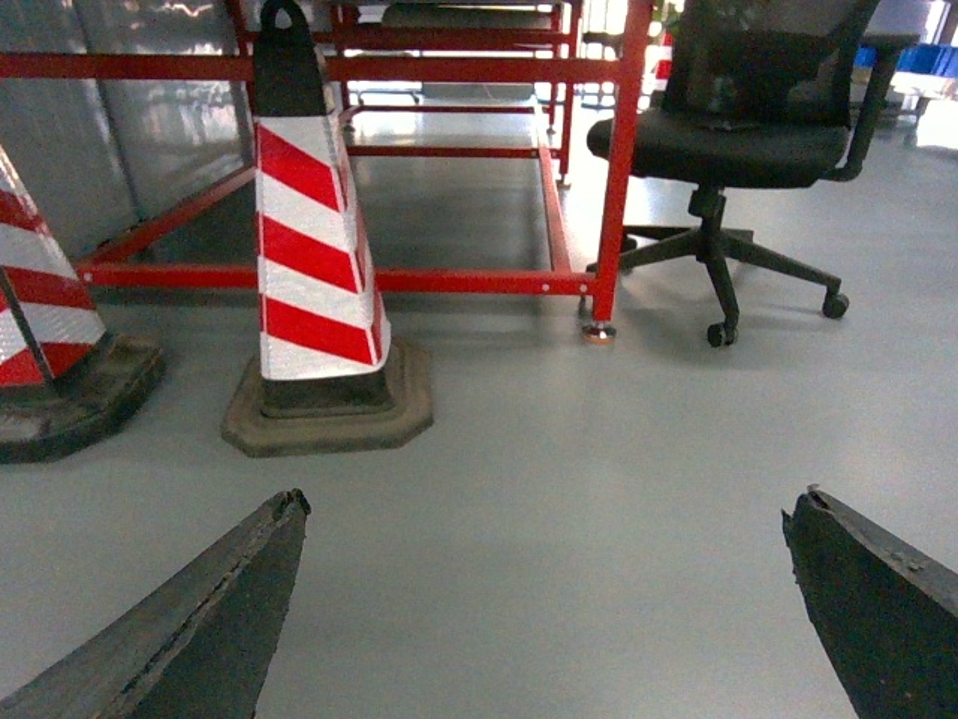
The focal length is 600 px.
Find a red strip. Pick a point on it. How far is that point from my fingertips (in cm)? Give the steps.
Where the fingertips would meet: pixel (542, 509), depth ≈ 10.1 cm
Red strip: pixel (285, 161), depth ≈ 89.3 cm
Forward = object depth - fingertip depth = 89.3 - 10.1 = 79.2 cm
Right of the fingertips ≈ -31.3 cm
Down from the fingertips ≈ -33.9 cm
Total distance = √(forward² + right² + down²) = √(79.2² + (-31.3)² + (-33.9)²) = 91.7 cm
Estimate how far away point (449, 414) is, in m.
1.12
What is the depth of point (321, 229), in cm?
93.9
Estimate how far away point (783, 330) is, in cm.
141.6
